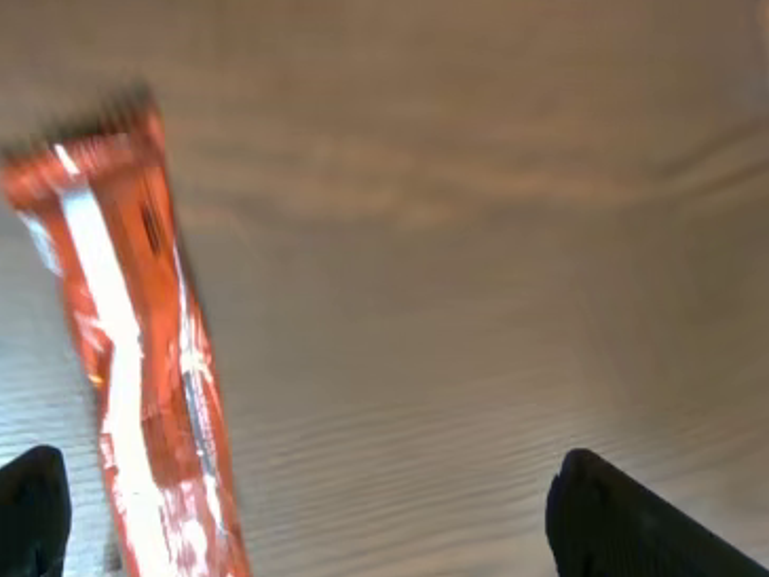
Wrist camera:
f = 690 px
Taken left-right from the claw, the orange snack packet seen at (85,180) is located 0.067 meters left.
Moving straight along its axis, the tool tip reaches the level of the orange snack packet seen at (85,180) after 0.127 meters.
